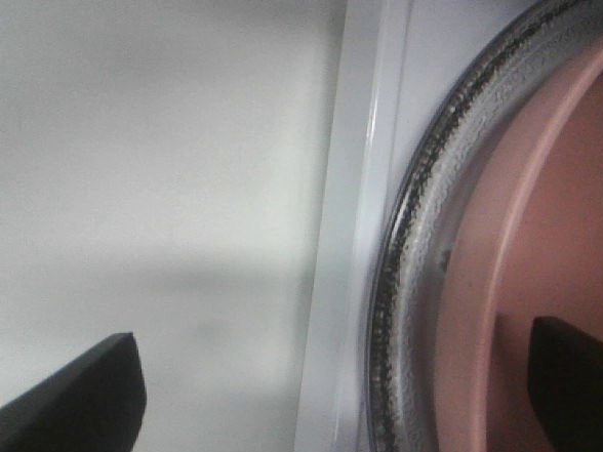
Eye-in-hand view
Lateral offset, tool tip to the pinkish-brown plate near 574,205? In centimetres, please.
Answer:
right 7.3 cm
Project the fingertip-to-pinkish-brown plate near 574,205 vector onto the approach axis: how long is it? In centimetres, please.
Answer:
approximately 4.1 cm
Please report the up or down distance, in the wrist camera image, between the gripper's pointing line and the pinkish-brown plate near 574,205. In centimetres, please.
Answer:
up 2.4 cm
